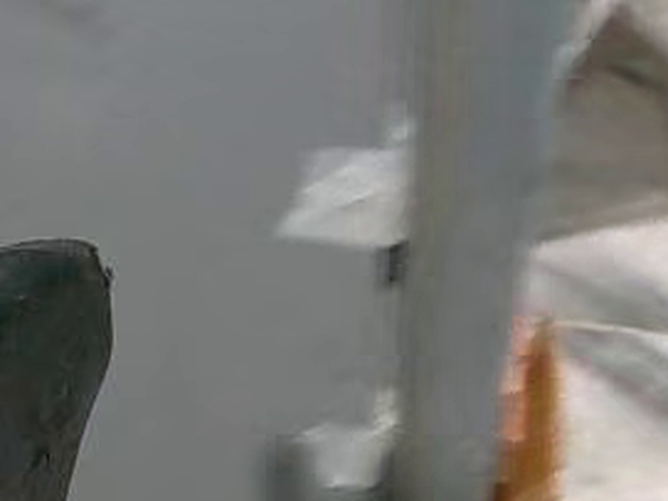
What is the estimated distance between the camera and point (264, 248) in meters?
0.297

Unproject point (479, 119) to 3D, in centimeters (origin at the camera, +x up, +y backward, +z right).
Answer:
(3.5, -26.4, 3.8)

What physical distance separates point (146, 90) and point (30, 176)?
0.158 ft

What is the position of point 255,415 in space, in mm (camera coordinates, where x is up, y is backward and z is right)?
(-58, -354, -28)

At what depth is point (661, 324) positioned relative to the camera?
1127mm

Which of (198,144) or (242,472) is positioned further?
(242,472)

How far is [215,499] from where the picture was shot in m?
0.392

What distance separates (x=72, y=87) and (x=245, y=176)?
5.1 centimetres

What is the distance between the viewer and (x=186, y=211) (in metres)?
0.288

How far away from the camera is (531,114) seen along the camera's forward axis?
26.3 centimetres

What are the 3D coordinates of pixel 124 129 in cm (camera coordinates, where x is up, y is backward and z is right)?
(3.2, -26.8, -5.6)

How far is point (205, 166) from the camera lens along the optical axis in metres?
0.276

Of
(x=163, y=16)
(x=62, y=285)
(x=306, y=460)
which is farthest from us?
(x=306, y=460)

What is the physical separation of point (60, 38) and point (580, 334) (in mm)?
938

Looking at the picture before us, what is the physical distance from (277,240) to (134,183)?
44 mm

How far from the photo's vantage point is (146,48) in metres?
0.250

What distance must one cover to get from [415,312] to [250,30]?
0.371ft

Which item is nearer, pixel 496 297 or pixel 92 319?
pixel 92 319

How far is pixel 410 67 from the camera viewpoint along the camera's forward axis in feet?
0.828

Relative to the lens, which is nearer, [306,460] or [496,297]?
[496,297]

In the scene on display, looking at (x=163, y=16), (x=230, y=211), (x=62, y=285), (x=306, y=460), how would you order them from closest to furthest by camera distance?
1. (x=62, y=285)
2. (x=163, y=16)
3. (x=230, y=211)
4. (x=306, y=460)

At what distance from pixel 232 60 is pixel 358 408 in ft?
0.482

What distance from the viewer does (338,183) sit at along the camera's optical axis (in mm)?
279
